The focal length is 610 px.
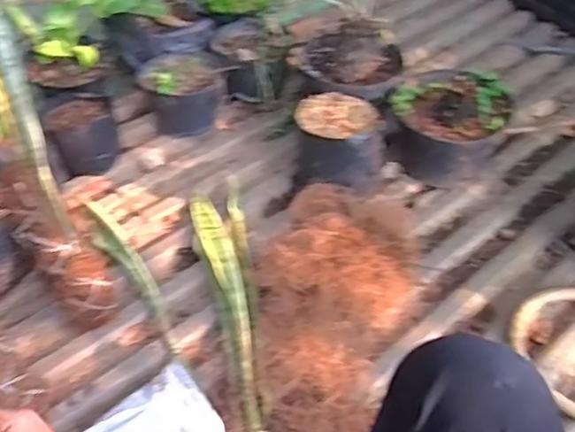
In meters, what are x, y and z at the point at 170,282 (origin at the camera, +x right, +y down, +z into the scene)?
(-0.196, 0.111, 1.021)

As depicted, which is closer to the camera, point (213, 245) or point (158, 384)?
point (158, 384)

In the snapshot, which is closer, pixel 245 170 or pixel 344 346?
pixel 344 346

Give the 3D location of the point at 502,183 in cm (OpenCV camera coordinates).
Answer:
(41.6, -6.3, 118.6)

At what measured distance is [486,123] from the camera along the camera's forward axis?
1.075 m

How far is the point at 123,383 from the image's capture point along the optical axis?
887mm

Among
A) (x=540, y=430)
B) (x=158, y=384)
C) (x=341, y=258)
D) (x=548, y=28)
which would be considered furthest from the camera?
(x=548, y=28)

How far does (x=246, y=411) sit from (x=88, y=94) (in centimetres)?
68.9

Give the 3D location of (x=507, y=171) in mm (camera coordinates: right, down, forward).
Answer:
(427, -87, 1189)

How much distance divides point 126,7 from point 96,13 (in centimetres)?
6.2

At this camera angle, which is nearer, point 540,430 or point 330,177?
point 540,430

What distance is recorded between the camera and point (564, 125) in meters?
1.299

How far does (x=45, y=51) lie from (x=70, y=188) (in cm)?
26.3

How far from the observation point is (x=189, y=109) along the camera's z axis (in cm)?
118.6

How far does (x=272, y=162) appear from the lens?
4.398 ft

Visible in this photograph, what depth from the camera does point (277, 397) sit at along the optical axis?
0.827 meters

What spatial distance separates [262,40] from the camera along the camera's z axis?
4.337 feet

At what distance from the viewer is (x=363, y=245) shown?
974mm

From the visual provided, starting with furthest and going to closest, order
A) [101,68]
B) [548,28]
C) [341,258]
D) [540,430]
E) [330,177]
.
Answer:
[548,28], [101,68], [330,177], [341,258], [540,430]

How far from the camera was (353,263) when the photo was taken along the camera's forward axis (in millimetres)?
949

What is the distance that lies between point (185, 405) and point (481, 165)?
0.690 metres

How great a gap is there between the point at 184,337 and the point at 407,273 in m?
0.363

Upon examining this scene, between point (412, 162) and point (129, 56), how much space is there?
62.8 centimetres
